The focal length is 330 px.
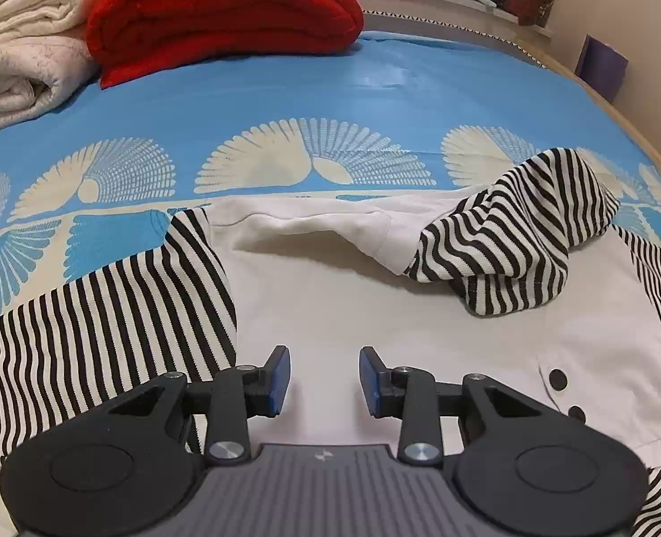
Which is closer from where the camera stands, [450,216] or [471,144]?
[450,216]

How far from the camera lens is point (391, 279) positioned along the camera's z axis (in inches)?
9.65

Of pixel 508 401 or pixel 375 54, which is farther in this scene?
pixel 375 54

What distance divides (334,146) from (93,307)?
0.997 ft

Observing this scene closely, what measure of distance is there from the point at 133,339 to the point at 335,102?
0.404 m

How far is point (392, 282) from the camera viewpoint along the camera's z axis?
0.243 m

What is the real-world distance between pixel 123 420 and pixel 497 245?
26.7cm

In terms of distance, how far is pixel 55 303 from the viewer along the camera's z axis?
22.6 cm

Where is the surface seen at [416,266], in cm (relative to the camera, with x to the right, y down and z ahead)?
(6.4, -0.1, 24.3)

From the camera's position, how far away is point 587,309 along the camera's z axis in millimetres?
238

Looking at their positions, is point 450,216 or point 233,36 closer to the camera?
point 450,216

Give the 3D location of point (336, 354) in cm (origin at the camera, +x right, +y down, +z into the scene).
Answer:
(0.4, 5.4, 20.5)

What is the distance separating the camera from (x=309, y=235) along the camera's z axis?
25.5 cm

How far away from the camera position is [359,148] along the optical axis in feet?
1.211

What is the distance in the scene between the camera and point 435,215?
11.23 inches

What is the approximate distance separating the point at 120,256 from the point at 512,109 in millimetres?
664

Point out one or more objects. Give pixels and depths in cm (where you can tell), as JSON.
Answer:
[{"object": "white shirt", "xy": [337, 298], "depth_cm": 23.0}, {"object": "cream blanket", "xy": [20, 58]}, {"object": "red blanket", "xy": [221, 22], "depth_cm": 47.9}]

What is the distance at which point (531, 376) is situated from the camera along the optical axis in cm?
19.9
